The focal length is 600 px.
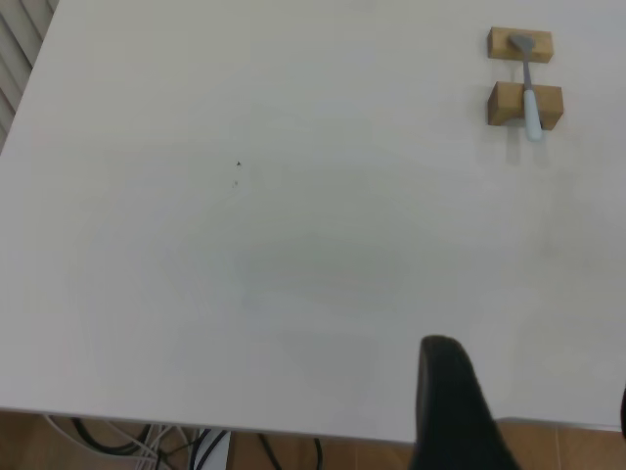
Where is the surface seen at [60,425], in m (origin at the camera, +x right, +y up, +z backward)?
(-0.591, -0.418, -1.380)

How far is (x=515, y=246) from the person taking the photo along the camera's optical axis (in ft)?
1.75

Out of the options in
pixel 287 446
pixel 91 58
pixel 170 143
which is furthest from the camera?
pixel 287 446

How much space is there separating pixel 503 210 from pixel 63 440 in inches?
47.59

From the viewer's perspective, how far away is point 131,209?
54.0cm

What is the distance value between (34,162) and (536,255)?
1.519 feet

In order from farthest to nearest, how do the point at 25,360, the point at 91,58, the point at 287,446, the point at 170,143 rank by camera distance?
1. the point at 287,446
2. the point at 91,58
3. the point at 170,143
4. the point at 25,360

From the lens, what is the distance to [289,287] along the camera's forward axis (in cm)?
50.7

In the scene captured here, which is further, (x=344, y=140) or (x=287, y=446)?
(x=287, y=446)

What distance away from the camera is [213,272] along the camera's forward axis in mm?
512

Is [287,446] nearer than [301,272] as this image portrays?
No

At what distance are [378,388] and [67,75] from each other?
0.44 metres

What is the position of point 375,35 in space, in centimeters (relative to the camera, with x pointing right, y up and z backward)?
(6.0, 22.3, -65.0)

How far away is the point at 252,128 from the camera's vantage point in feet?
1.92

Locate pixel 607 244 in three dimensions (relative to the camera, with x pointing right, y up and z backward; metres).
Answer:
(0.255, -0.002, -0.536)

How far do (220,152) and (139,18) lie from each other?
0.660 feet

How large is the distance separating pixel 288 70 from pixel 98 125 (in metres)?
0.20

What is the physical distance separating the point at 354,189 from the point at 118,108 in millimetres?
247

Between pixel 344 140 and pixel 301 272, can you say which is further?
pixel 344 140

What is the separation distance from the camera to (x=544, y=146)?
58.5cm

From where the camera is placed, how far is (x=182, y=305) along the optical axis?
0.50m

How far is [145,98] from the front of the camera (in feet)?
1.97

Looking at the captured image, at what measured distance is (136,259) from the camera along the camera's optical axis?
51.6 centimetres
